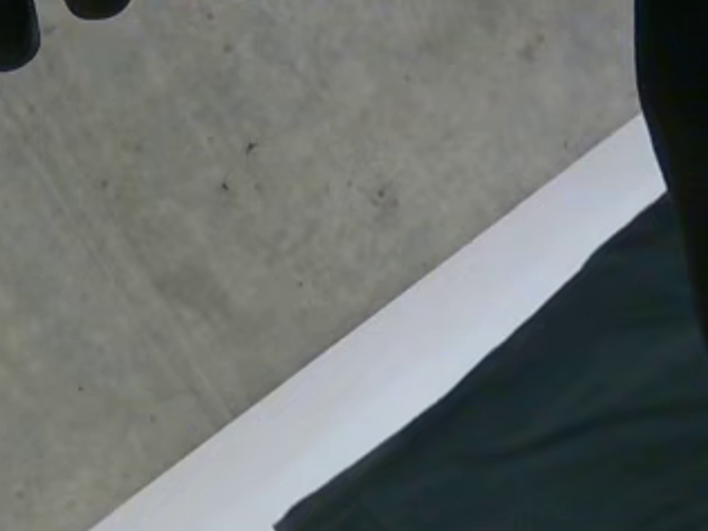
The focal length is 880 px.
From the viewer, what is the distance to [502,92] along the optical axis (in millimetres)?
803

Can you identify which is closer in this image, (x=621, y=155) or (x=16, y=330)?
(x=16, y=330)

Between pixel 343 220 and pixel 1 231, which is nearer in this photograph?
pixel 1 231

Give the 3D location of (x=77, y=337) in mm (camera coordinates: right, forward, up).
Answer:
(-202, 623, -52)

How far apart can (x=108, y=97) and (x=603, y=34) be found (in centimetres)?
47.0

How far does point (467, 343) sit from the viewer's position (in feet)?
1.725

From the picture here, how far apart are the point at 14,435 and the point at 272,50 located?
14.08 inches

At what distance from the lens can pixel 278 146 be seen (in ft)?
2.314

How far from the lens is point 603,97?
2.796 ft

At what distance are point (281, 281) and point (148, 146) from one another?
0.146 m

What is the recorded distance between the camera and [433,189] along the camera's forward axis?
2.505 ft

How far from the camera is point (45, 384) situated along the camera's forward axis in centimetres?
61.0

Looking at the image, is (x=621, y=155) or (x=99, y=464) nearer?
(x=99, y=464)

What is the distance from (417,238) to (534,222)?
3.97 inches

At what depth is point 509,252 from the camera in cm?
66.4

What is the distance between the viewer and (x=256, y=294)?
68.6 cm

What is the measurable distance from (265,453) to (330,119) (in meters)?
0.302

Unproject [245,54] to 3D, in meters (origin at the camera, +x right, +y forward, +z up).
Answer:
(-0.087, 0.699, 0.165)

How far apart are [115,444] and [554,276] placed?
0.331 metres

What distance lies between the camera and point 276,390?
26.45 inches

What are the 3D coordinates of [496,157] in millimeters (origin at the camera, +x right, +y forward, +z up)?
(122, 795, 93)
